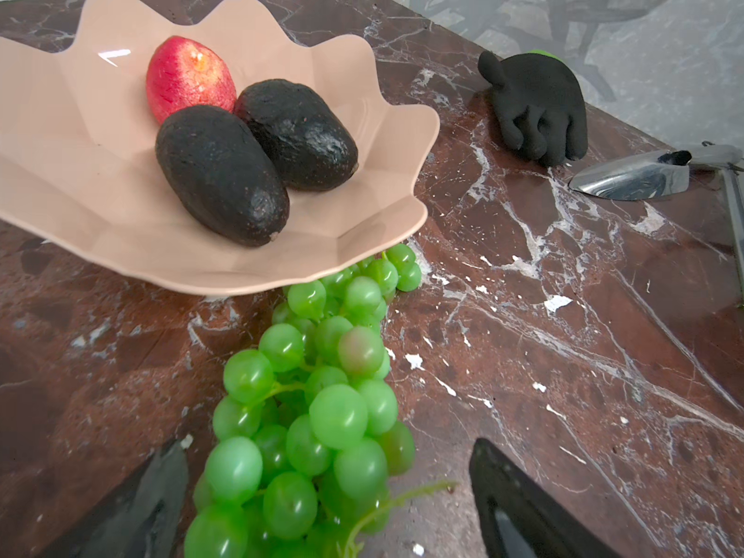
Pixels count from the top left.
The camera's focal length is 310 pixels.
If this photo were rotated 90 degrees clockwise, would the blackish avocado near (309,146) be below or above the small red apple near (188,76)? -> below
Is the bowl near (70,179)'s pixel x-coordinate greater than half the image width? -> no
